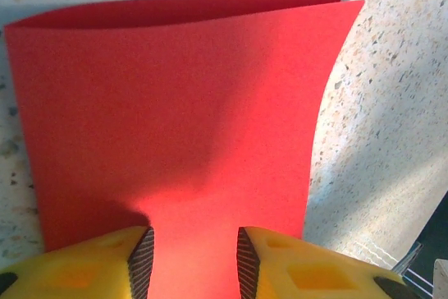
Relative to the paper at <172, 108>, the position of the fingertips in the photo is lower.
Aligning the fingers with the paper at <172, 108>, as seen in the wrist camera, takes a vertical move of 1.7 in up.
